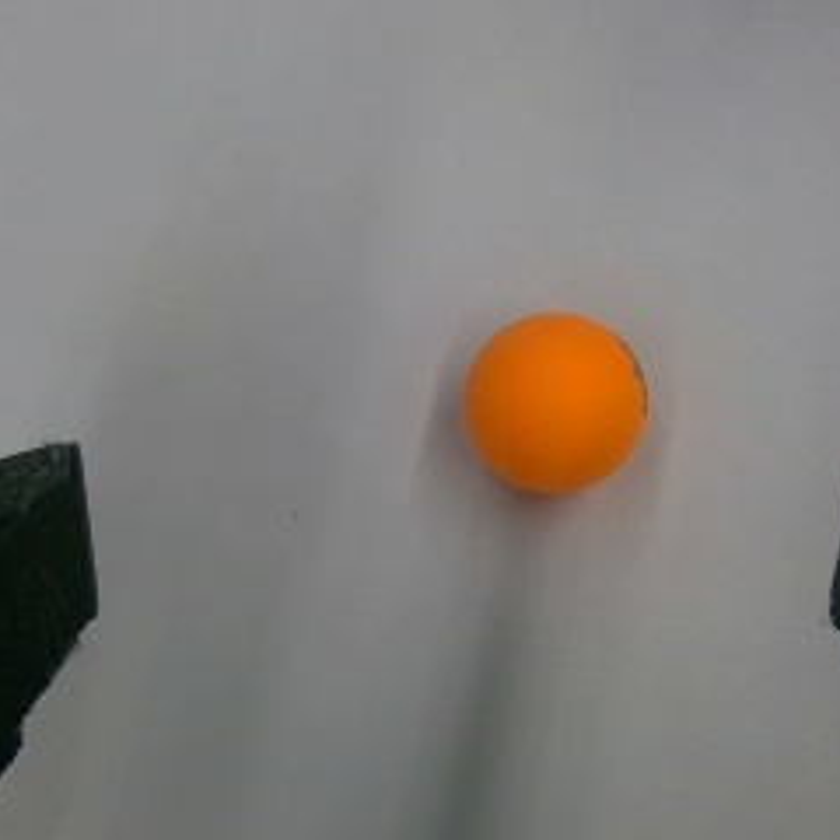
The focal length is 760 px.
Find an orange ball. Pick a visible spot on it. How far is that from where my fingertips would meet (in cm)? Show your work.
Where the fingertips would meet: pixel (460, 470), depth ~ 11.4 cm
Orange ball: pixel (558, 390), depth ~ 15.8 cm
Forward = object depth - fingertip depth = 15.8 - 11.4 = 4.4 cm
Right of the fingertips ~ 2.4 cm
Down from the fingertips ~ -1.4 cm
Total distance = sqrt(forward**2 + right**2 + down**2) = sqrt(4.4**2 + 2.4**2 + (-1.4)**2) = 5.2 cm
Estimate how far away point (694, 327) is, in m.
0.195
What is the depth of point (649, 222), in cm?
20.5
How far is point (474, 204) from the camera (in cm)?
21.5
